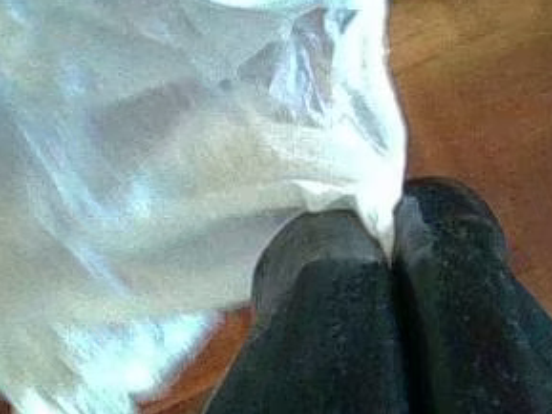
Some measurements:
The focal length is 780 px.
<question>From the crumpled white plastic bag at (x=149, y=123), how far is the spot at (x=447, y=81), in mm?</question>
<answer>611 millimeters.</answer>
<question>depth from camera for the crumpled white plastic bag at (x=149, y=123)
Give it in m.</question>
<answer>0.127 meters.</answer>
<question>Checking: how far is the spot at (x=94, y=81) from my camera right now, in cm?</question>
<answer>12.9 centimeters.</answer>
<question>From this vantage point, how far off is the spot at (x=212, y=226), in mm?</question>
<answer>122 millimeters.</answer>
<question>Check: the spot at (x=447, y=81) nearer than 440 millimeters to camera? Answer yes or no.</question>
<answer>No.</answer>
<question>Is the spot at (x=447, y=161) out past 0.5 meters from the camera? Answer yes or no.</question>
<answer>Yes.</answer>
